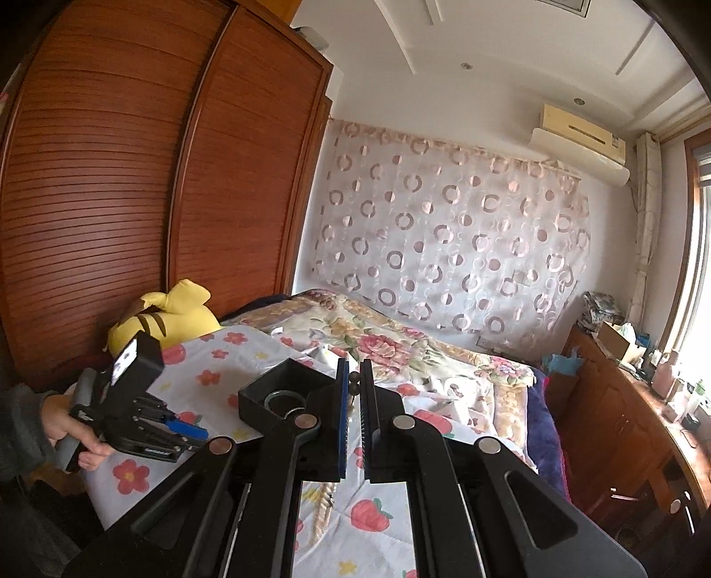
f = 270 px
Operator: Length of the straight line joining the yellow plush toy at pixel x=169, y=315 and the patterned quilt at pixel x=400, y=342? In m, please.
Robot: 1.04 m
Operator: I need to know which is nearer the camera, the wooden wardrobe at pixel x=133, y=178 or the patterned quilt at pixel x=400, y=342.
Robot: The wooden wardrobe
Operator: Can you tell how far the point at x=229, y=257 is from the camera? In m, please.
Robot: 1.12 m
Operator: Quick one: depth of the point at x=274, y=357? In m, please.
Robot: 0.54 m
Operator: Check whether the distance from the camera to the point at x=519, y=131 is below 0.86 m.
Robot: No
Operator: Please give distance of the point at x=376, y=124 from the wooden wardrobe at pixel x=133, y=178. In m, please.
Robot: 2.01 m
